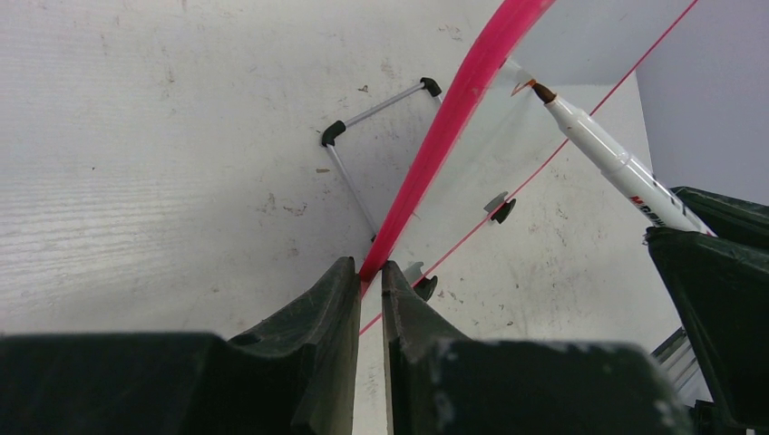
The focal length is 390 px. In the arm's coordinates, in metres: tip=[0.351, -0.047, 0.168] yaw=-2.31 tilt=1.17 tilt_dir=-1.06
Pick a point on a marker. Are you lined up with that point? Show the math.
Marker: at (626, 172)
Where the gripper would land, going straight down: (241, 276)
Gap right in the image ≈ 0.042 m
Gap up in the image ≈ 0.026 m
Image right, in the arm's axes = (cos(yaw), sin(yaw)) = (cos(-2.31), sin(-2.31)) = (-0.674, -0.739)
Image up, in the arm's axes = (-sin(yaw), cos(yaw)) = (0.739, -0.674)
Move = gap right * image right + gap up * image up = 0.042 * (-0.674, -0.739) + 0.026 * (0.739, -0.674) = (-0.009, -0.049) m
New position = tip + move = (0.351, -0.047) + (-0.009, -0.049) = (0.342, -0.096) m
Length of the move = sqrt((-0.009)^2 + (-0.049)^2) = 0.050 m
Lined up (within 0.02 m)? 0.050 >= 0.02, so no
